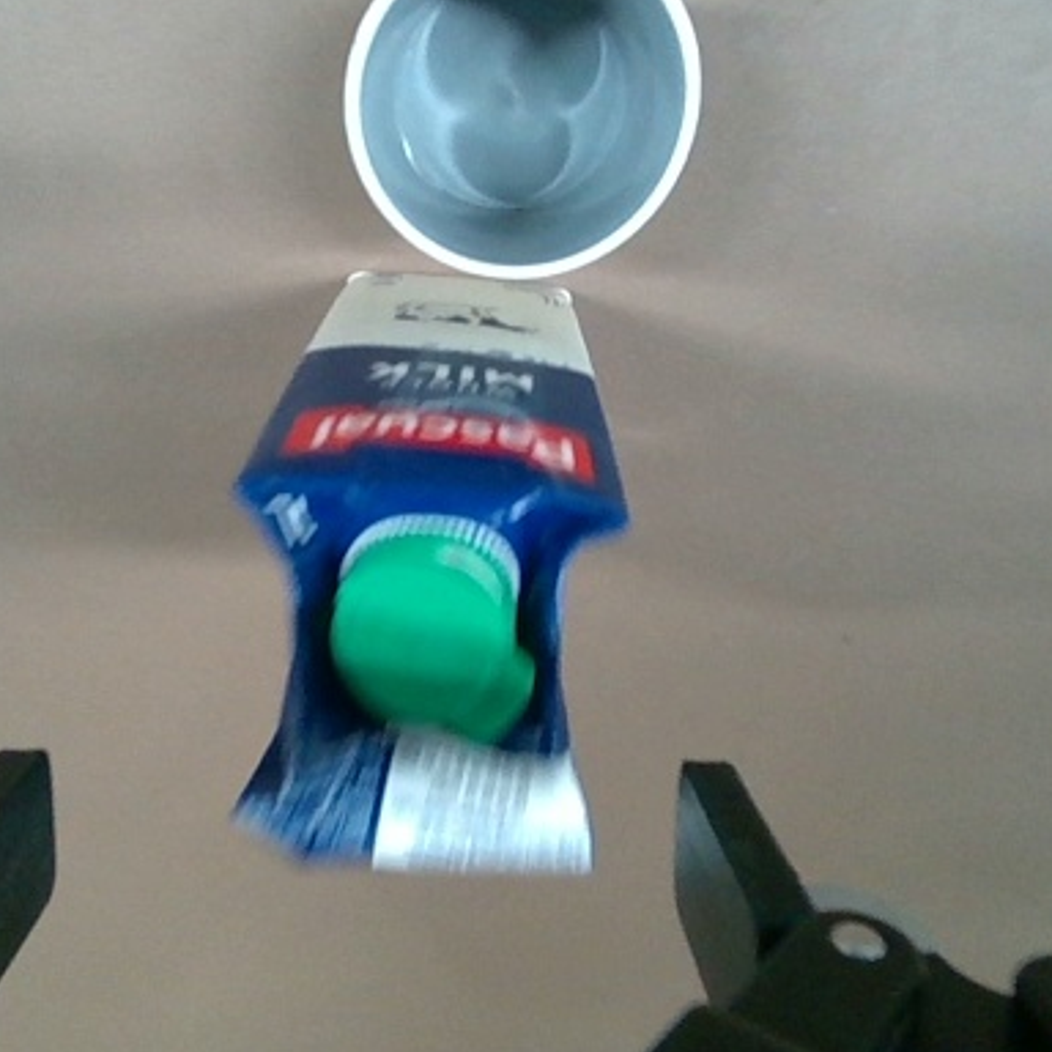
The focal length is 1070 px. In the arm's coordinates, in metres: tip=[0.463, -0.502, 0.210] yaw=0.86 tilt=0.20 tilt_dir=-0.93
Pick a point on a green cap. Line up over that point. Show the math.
Green cap: pixel (420, 639)
Where the gripper would land: (376, 753)
Error right in the image ~ 0.008 m
Error up in the image ~ 0.019 m
Image right, in the arm's axes = (cos(yaw), sin(yaw)) = (cos(0.86), sin(0.86)) = (0.652, 0.758)
Image up, in the arm's axes = (-sin(yaw), cos(yaw)) = (-0.758, 0.652)
Move = error right * image right + error up * image up = 0.008 * (0.652, 0.758) + 0.019 * (-0.758, 0.652) = (-0.009, 0.018) m
Goal = tip + move = (0.463, -0.502) + (-0.009, 0.018) = (0.454, -0.484) m
Distance to move = sqrt((-0.009)**2 + 0.018**2) = 0.02012 m
Lined up to begin with (within 0.02 m)? 0.02012 >= 0.02, so no
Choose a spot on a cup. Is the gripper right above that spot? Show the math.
Cup: pixel (524, 56)
Where the gripper would land: (376, 753)
Error right in the image ~ 0.032 m
Error up in the image ~ 0.120 m
Image right, in the arm's axes = (cos(yaw), sin(yaw)) = (cos(0.86), sin(0.86)) = (0.652, 0.758)
Image up, in the arm's axes = (-sin(yaw), cos(yaw)) = (-0.758, 0.652)
Move = error right * image right + error up * image up = 0.032 * (0.652, 0.758) + 0.120 * (-0.758, 0.652) = (-0.070, 0.102) m
Goal = tip + move = (0.463, -0.502) + (-0.070, 0.102) = (0.393, -0.400) m
Distance to move = sqrt((-0.070)**2 + 0.102**2) = 0.124 m
Lined up (within 0.02 m)? 0.124 >= 0.02, so no
